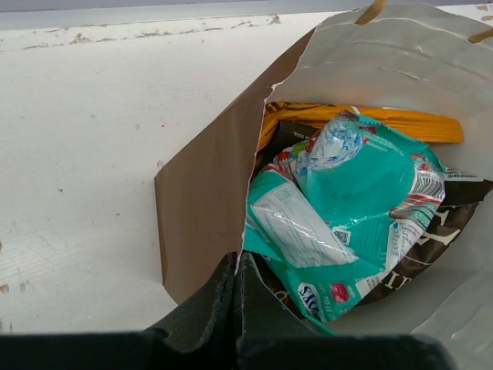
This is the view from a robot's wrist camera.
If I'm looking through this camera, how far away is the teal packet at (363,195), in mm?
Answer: 209 mm
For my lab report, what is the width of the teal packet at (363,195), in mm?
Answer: 118 mm
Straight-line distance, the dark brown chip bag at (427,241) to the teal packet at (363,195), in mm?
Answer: 66 mm
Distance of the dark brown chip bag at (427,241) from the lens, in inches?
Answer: 9.3 in
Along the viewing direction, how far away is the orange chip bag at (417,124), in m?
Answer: 0.245 m
